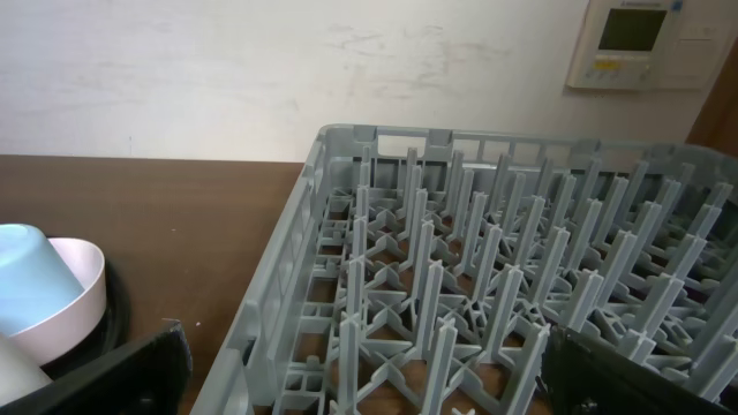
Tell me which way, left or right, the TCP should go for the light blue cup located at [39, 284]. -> left
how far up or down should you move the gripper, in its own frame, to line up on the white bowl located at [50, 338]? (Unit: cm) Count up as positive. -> -12.2
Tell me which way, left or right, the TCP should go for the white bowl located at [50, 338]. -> left
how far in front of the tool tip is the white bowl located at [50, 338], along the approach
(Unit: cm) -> 12.6
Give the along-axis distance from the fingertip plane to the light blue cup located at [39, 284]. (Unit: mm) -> 140
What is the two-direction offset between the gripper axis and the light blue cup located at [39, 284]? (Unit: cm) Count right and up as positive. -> (-23.0, -8.7)
